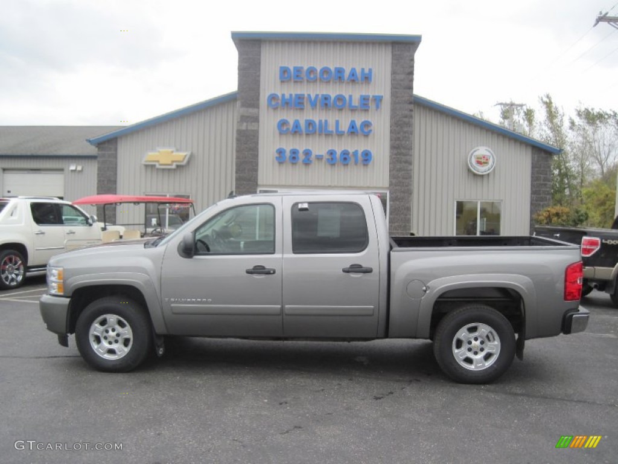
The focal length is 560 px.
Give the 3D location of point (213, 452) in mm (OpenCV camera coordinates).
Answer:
(-662, 1523, 3863)

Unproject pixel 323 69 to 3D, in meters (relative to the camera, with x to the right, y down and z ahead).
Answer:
(0.43, -4.69, 16.14)

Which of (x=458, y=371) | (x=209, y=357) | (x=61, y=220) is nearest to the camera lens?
(x=458, y=371)

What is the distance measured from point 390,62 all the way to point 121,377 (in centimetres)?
1330

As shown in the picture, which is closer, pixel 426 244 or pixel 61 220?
pixel 426 244

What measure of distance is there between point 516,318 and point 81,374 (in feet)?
14.5

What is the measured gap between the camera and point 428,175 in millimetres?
17453

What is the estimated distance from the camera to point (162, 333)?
5559 millimetres

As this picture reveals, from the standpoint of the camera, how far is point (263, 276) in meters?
5.36

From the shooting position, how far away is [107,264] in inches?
216

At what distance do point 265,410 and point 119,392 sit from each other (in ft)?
4.61

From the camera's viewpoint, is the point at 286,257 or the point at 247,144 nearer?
the point at 286,257

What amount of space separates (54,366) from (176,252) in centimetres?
187

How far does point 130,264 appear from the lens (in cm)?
548

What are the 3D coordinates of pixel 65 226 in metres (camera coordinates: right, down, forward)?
(-5.36, -0.11, 12.28)

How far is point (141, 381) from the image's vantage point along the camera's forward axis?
538cm

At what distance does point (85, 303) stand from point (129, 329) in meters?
0.62

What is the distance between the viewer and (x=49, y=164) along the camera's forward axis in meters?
25.2

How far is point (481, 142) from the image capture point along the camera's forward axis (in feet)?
57.2

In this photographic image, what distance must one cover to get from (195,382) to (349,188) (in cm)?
1189

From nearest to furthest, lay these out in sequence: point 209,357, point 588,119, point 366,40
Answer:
1. point 209,357
2. point 366,40
3. point 588,119

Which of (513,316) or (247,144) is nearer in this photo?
(513,316)

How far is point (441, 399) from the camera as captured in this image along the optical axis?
4988mm
